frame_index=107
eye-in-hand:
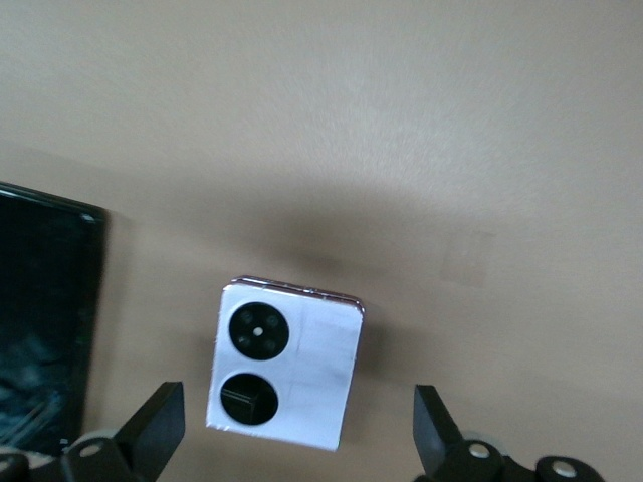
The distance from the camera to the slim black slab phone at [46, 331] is nine inches.
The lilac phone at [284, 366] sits eight inches from the camera.
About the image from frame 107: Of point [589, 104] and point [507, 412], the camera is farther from point [507, 412].
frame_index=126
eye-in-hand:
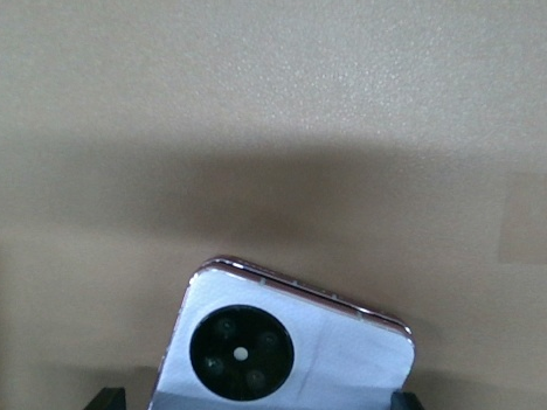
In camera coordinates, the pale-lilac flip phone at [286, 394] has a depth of five inches.
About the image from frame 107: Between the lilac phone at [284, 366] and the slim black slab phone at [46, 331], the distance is five inches.
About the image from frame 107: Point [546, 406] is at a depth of eight inches.
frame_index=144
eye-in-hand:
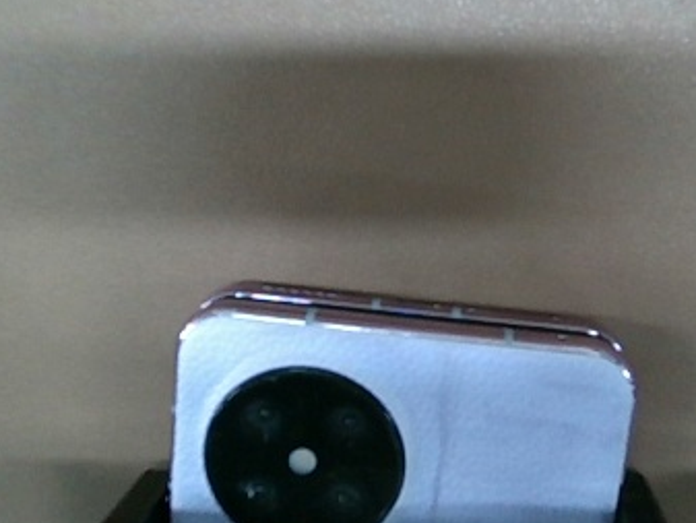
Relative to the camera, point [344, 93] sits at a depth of five inches.
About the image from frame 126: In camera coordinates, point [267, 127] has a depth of six inches.
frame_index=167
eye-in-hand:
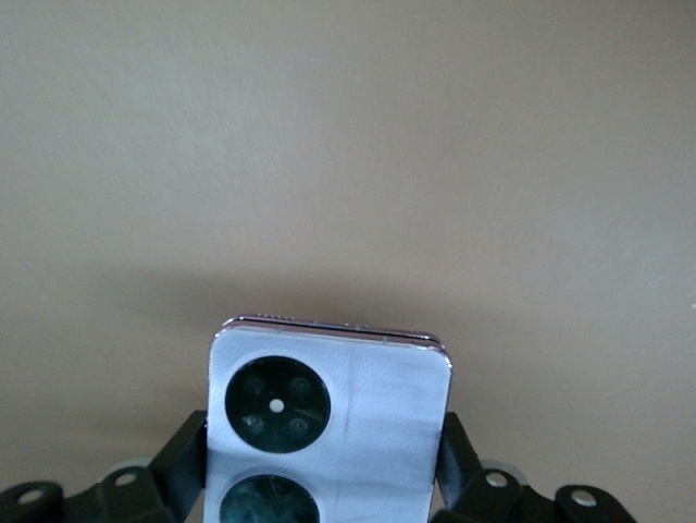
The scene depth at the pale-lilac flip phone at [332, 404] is five inches.
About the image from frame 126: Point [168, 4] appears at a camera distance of five inches.
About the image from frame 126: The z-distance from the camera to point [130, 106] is six inches.
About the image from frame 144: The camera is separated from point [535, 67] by five inches.
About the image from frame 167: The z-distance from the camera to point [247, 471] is five inches.
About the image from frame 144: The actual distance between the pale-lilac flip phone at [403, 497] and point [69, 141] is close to three inches.
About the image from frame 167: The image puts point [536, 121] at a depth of nine inches.
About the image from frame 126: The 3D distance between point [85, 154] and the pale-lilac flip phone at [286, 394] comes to four inches.
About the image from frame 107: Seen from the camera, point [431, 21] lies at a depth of seven inches.
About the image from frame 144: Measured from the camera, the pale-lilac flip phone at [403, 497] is five inches away.
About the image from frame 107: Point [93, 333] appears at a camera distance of nine inches.
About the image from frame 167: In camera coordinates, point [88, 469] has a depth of nine inches.
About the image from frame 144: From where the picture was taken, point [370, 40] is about five inches away.
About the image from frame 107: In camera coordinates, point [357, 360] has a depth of nine inches.
